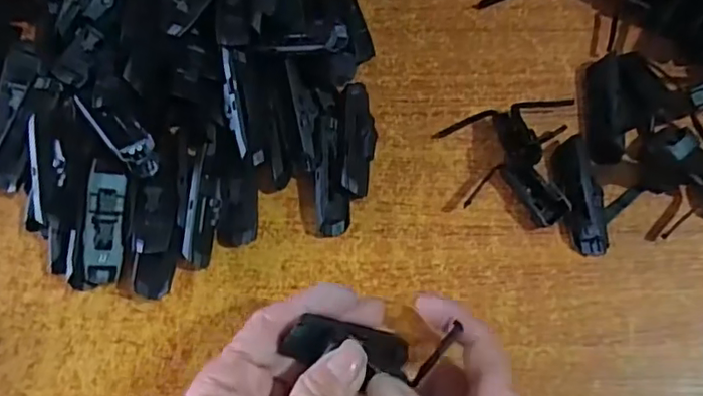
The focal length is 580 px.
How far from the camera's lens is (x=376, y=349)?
0.281 meters

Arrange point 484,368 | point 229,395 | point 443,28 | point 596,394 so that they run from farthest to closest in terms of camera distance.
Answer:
point 443,28 > point 596,394 > point 484,368 > point 229,395

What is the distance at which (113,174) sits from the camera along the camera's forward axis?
13.67 inches

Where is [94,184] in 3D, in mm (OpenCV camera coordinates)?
(-151, -8, 342)

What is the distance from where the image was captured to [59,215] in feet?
1.081

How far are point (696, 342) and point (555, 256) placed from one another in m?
0.087

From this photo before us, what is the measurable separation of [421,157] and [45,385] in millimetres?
259

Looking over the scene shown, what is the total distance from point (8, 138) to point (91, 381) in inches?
6.10

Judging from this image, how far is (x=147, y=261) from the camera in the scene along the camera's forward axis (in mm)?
329

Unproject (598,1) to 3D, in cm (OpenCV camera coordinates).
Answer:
(17.0, -13.5, 39.8)

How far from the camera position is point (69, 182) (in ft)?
1.096

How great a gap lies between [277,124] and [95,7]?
0.146m

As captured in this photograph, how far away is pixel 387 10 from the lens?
0.406m

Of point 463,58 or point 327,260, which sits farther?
point 463,58

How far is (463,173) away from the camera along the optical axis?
36.3 centimetres

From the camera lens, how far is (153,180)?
1.115 feet

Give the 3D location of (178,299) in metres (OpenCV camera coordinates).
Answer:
(-0.103, 0.060, 0.345)

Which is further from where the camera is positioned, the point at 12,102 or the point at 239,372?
the point at 12,102

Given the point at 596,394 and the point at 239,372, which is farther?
the point at 596,394

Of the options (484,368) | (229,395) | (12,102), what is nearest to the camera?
(229,395)

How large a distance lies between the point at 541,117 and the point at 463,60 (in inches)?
2.52

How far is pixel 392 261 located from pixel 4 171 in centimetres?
24.2

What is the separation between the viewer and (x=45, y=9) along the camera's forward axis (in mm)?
388
